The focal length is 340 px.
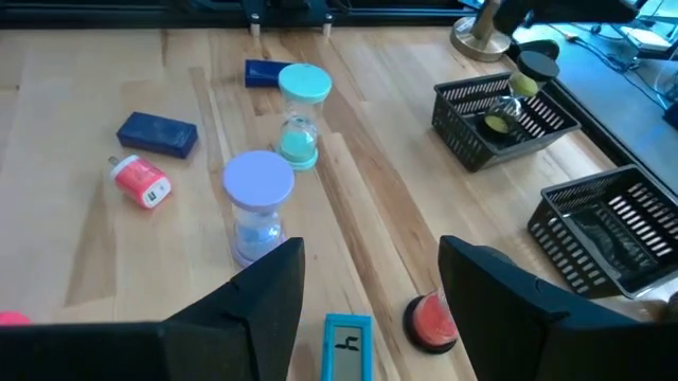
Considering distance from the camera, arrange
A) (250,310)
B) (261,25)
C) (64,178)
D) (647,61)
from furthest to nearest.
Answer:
(647,61) > (261,25) > (64,178) > (250,310)

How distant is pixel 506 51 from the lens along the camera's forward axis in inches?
23.18

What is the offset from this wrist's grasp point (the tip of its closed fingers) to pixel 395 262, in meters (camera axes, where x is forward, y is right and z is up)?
(0.203, 0.034, -0.049)

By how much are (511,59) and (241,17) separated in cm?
44.4

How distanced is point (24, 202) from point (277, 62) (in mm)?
285

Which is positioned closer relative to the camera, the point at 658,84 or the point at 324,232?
the point at 324,232

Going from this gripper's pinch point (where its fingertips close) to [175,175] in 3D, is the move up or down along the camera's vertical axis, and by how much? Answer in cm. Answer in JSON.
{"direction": "up", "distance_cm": 3.2}

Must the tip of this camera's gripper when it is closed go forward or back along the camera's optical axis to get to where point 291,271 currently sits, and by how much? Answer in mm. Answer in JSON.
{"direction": "back", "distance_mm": 24}

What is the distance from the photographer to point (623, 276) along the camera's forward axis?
13.68 inches

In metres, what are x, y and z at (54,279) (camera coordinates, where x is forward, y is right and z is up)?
(0.248, -0.215, -0.067)

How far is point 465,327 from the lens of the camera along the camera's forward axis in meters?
0.088

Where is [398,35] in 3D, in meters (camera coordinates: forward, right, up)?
(0.558, 0.086, 0.253)

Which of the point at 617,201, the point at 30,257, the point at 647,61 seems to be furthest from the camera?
the point at 647,61

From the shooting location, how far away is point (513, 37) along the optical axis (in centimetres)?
60.0

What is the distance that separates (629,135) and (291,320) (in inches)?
109.88

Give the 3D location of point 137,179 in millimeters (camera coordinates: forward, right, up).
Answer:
(279, -172, 8)

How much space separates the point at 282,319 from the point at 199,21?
493 millimetres

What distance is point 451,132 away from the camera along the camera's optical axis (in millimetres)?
400

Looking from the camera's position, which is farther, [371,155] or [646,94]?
[646,94]

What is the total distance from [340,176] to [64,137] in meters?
0.267

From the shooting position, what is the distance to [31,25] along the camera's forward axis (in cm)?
39.5

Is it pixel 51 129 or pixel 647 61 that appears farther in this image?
pixel 647 61

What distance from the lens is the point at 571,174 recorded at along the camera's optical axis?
43.5cm

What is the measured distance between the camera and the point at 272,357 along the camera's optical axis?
73 millimetres

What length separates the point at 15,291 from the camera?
0.239m

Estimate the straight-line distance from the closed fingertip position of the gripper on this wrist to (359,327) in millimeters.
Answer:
173
